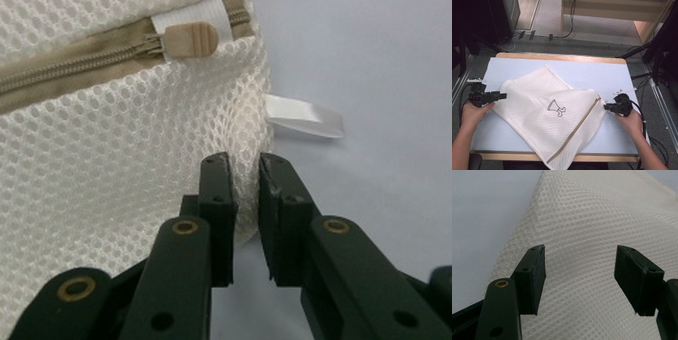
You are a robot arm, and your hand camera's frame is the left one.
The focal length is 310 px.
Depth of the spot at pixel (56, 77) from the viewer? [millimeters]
110

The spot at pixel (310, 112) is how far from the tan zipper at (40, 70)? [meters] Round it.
0.10

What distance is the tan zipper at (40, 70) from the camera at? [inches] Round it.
4

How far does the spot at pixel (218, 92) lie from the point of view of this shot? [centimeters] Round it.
13

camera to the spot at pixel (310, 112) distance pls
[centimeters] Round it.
11

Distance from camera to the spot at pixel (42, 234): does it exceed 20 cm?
no

